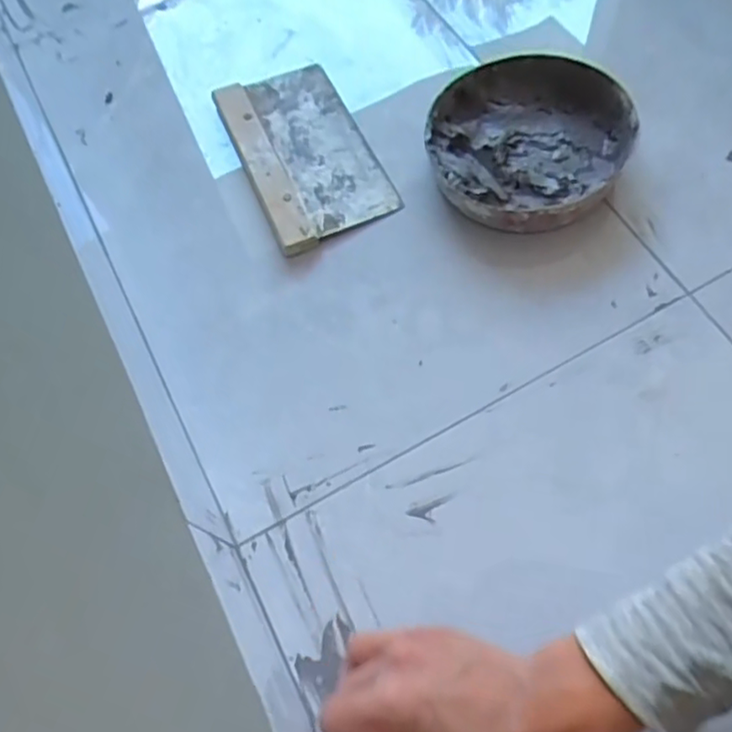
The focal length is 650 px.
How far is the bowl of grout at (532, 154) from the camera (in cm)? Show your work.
Endpoints: (424, 134), (638, 134)
Physical size ≈ 18.4 cm
Size in pixels = 638 - 424 = 214 px
Distance from the camera = focal length · physical size / size in pixels = 650 · 18.4 / 214 = 55.9 cm
